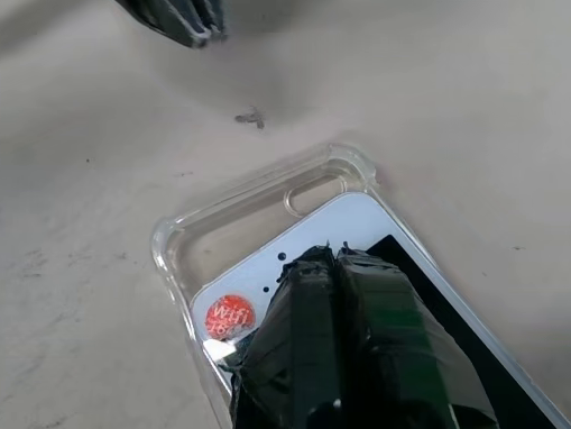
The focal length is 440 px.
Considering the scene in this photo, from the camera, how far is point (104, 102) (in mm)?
128

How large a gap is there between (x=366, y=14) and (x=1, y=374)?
139 millimetres

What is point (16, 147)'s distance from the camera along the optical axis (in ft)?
0.413

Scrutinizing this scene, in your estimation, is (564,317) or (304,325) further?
(564,317)

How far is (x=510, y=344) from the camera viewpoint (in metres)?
0.104

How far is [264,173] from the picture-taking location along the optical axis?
0.122m

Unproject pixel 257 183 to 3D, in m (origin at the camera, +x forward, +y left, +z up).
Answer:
(0.121, 0.008, 0.008)

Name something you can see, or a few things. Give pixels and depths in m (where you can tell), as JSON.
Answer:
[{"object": "white smartphone", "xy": [311, 239], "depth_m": 0.111}, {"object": "clear plastic phone case", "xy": [182, 250]}]

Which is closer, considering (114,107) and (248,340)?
(248,340)

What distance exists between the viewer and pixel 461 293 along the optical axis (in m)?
0.109

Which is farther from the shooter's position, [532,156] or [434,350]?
[532,156]

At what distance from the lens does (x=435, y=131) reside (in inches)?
4.84

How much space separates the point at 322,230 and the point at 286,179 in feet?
0.063

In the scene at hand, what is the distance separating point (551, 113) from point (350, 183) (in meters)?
0.059

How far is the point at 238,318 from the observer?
103 millimetres

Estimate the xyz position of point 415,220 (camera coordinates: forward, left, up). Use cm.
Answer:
(11.6, -3.4, -0.2)

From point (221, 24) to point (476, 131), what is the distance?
2.89 inches

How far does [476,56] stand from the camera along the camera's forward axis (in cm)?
12.9
